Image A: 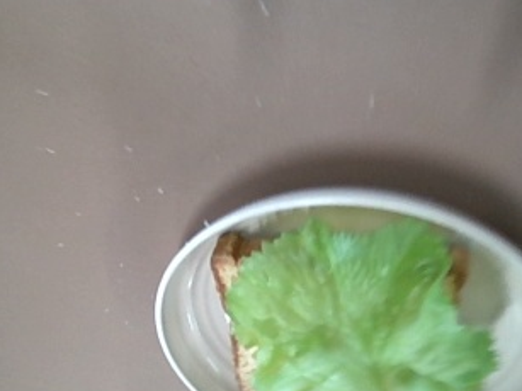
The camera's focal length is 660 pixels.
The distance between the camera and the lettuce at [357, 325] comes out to twenty-seven centimetres.
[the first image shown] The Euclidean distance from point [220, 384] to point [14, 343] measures fifteen centimetres.
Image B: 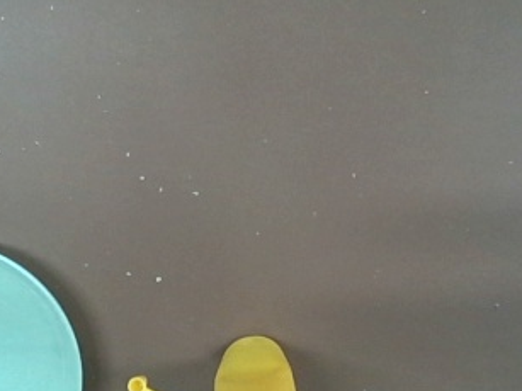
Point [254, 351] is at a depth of forty-six centimetres.
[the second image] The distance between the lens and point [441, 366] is fifty centimetres.
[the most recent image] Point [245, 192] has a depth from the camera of forty-nine centimetres.
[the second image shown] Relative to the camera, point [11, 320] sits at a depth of forty-nine centimetres.
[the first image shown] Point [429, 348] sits twenty-seven centimetres from the camera.
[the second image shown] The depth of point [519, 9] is forty-seven centimetres.
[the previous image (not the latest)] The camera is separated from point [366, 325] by twenty-seven centimetres.
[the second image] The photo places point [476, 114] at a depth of forty-eight centimetres.
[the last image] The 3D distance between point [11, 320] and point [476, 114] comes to thirty-eight centimetres.
